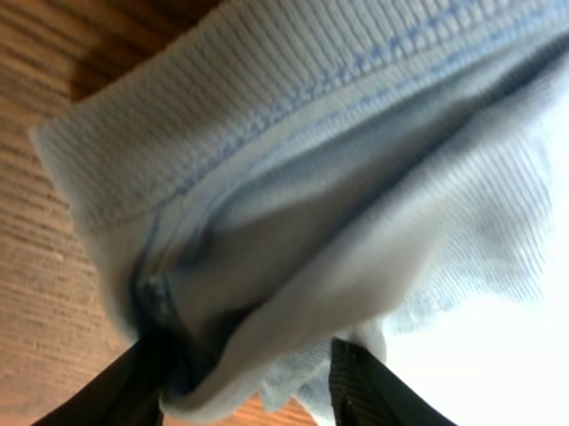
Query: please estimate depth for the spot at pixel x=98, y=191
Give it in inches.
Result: About 2.8 in
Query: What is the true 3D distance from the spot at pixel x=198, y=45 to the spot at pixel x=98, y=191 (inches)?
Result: About 1.3 in
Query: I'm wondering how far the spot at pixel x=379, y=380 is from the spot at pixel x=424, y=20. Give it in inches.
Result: About 2.4 in
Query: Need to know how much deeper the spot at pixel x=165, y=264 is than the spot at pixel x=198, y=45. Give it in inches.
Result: About 0.8 in
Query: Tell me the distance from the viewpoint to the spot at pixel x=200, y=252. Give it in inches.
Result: About 3.2 in
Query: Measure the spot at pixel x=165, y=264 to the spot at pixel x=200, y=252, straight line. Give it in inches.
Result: About 0.3 in
